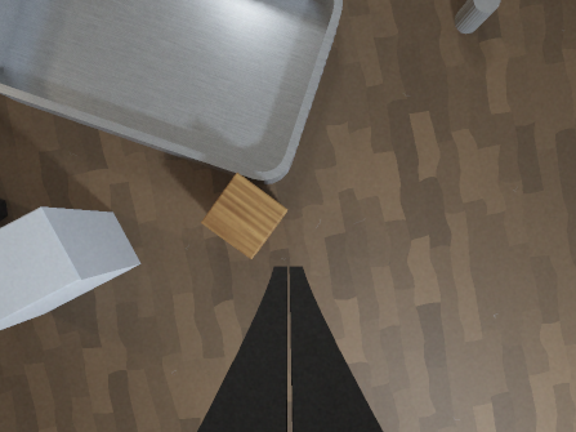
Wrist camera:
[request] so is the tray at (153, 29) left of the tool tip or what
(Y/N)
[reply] Y
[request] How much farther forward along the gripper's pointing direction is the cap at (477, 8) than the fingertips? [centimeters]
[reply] 17.6 centimeters
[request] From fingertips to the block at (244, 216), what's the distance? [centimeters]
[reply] 11.2 centimeters
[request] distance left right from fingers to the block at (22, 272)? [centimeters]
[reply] 18.4 centimeters left
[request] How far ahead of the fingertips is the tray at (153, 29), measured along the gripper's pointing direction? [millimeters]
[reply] 193 millimeters
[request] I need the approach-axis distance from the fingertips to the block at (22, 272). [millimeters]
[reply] 63 millimeters
